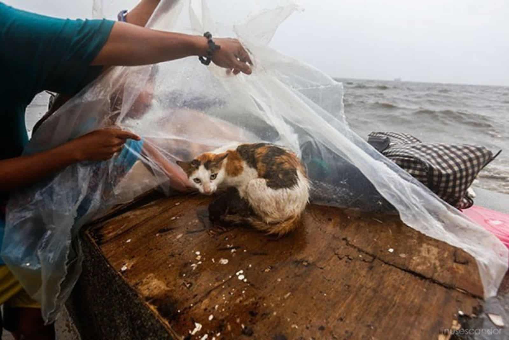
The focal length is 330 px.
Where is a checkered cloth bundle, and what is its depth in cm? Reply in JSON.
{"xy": [436, 163], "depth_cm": 91.0}
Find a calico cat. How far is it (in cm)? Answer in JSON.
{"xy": [254, 185], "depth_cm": 80.9}
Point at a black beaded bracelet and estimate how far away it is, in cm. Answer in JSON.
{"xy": [209, 50], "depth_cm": 70.4}
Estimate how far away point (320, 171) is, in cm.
95.8
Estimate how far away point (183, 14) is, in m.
0.853
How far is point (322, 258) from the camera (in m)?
0.713
